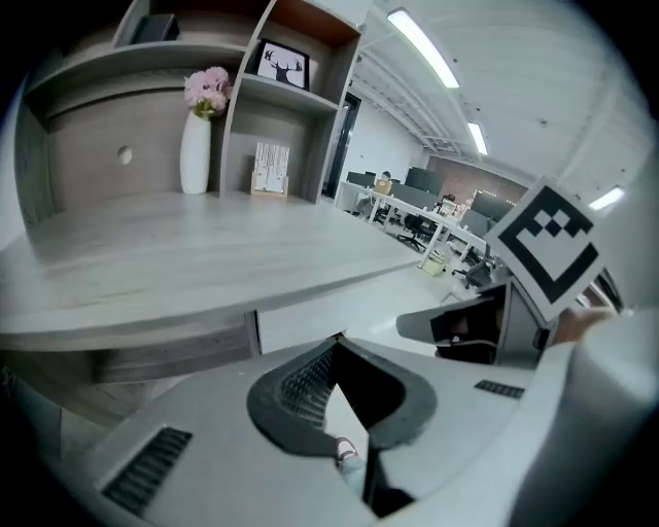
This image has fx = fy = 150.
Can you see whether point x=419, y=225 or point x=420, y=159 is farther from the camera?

point x=420, y=159

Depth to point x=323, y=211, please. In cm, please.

roughly 38.2cm

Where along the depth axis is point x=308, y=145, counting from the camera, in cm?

roughly 43.2cm

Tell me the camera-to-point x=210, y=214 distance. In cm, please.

roughly 21.0cm

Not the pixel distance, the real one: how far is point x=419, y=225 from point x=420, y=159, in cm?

roughly 298.1cm

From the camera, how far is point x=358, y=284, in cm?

roughly 23.2cm

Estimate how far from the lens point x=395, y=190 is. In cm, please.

roughly 228.8cm

